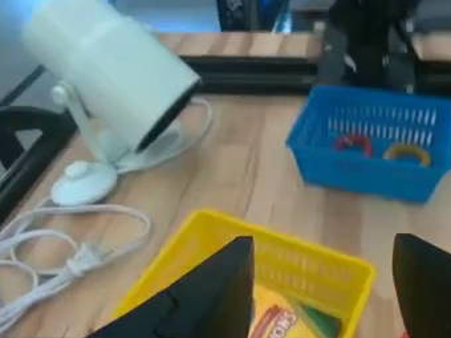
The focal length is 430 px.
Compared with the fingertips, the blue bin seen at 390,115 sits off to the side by 101 mm to the right.
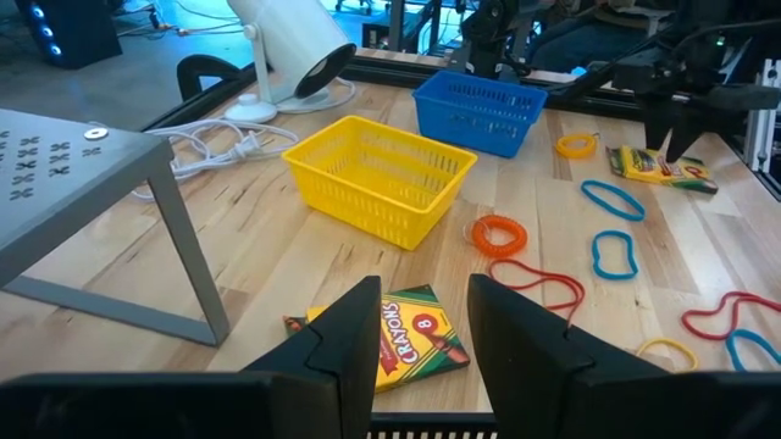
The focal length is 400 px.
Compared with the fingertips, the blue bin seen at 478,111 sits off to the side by 90 mm to the right.
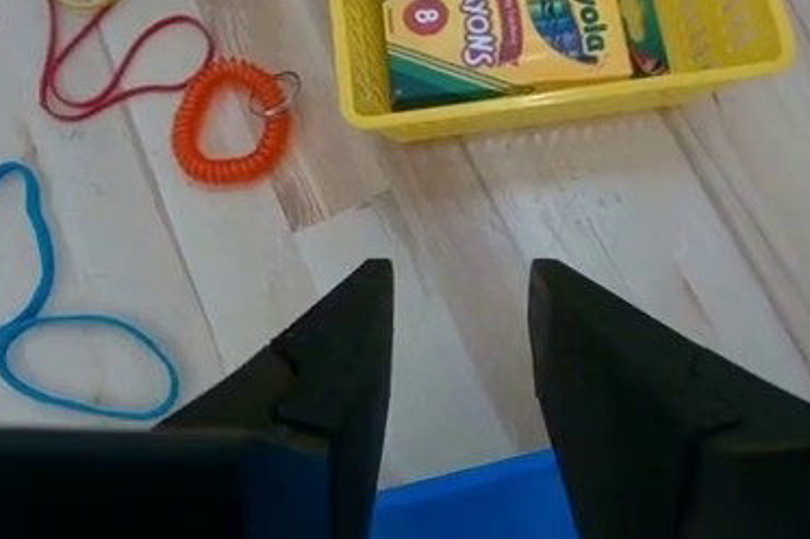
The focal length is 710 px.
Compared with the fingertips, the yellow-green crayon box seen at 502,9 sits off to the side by 33 mm to the right.
